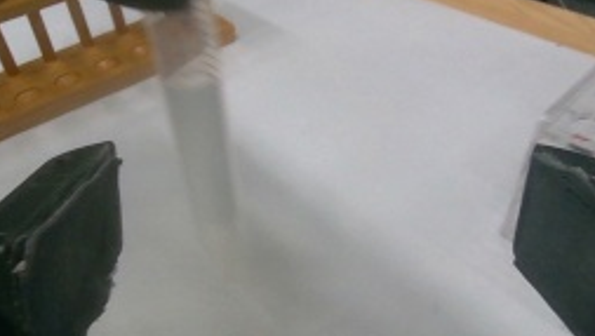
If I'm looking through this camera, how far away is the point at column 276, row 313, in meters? around 0.235 m
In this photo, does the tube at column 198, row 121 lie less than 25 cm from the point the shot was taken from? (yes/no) yes
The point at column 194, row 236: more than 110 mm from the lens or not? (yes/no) yes
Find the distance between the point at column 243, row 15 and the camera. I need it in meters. around 0.455 m
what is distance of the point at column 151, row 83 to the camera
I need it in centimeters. around 37.8 cm
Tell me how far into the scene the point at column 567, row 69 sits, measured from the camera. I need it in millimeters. around 365 mm
